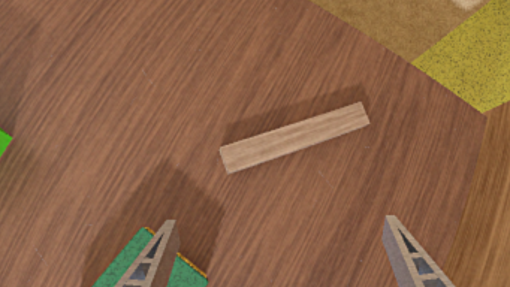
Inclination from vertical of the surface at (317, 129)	90 degrees
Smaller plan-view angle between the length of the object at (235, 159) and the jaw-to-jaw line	20 degrees
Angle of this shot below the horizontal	74 degrees
